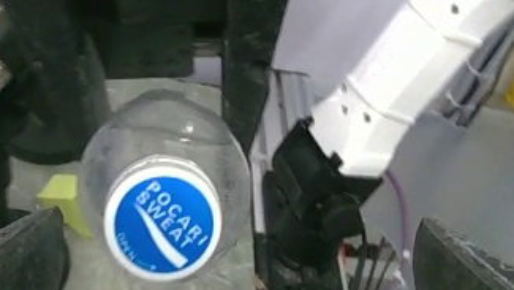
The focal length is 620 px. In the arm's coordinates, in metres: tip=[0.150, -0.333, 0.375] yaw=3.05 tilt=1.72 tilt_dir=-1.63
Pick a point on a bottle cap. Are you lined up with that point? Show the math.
Bottle cap: at (163, 208)
Spot straight below the gripper: (231, 250)
Error right in the picture ≈ -0.019 m
Error up in the picture ≈ 0.005 m
Picture right, in the arm's axes = (cos(yaw), sin(yaw)) = (cos(3.05), sin(3.05)) = (-0.996, 0.091)
Picture up, in the arm's axes = (-sin(yaw), cos(yaw)) = (-0.091, -0.996)
Move = error right * picture right + error up * picture up = -0.019 * (-0.996, 0.091) + 0.005 * (-0.091, -0.996) = (0.018, -0.007) m
Goal = tip + move = (0.150, -0.333) + (0.018, -0.007) = (0.168, -0.340) m
Distance to move = sqrt(0.018^2 + (-0.007)^2) = 0.019 m
Lined up (within 0.02 m)? 0.019 < 0.02, so yes
